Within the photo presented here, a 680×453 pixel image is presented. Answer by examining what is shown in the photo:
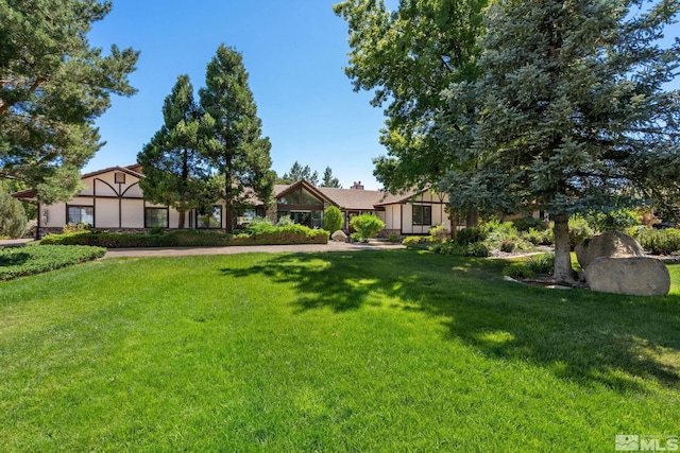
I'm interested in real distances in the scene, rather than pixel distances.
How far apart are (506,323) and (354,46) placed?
46.6ft

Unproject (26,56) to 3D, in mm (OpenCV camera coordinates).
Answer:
(-8134, -4404, 8375)

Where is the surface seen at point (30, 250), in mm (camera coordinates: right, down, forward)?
(-9917, 783, 10352)

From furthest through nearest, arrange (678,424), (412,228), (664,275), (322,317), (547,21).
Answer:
(412,228)
(547,21)
(664,275)
(322,317)
(678,424)

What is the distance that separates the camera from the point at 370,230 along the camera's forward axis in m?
23.0

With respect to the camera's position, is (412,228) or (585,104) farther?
(412,228)

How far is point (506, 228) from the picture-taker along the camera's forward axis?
53.9 feet

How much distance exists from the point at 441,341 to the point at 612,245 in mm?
5688

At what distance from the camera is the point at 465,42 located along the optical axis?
12.0m

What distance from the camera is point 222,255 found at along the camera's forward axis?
37.4 feet

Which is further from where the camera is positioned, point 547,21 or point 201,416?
point 547,21

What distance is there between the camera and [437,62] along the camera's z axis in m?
11.9

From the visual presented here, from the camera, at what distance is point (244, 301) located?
572 centimetres

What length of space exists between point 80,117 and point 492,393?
12196 mm

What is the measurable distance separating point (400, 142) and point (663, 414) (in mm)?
13730

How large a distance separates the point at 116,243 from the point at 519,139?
16947 millimetres

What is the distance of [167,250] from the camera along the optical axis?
1394 cm

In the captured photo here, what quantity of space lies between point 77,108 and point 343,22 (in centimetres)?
1149

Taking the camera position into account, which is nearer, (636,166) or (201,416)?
(201,416)

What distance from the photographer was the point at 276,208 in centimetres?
2592

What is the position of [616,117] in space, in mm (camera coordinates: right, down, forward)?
(5599, -2214, 6539)

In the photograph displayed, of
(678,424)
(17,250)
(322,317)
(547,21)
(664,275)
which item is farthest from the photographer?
(17,250)

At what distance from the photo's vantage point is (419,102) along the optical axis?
12609 millimetres
